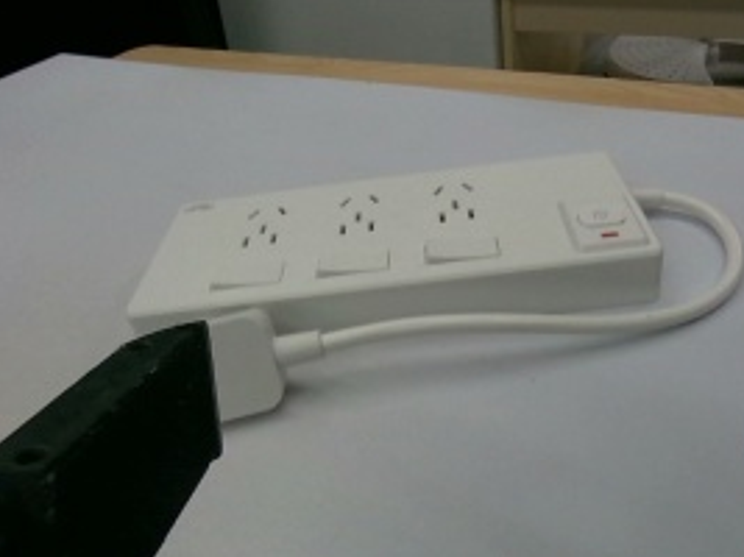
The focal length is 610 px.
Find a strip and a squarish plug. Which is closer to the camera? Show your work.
Strip: pixel (402, 243), depth ≈ 25.2 cm
Squarish plug: pixel (249, 369), depth ≈ 21.1 cm
Depths: 21.1 < 25.2
Answer: squarish plug
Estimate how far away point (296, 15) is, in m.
1.707
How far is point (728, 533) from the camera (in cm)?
16.8
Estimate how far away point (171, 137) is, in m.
0.436
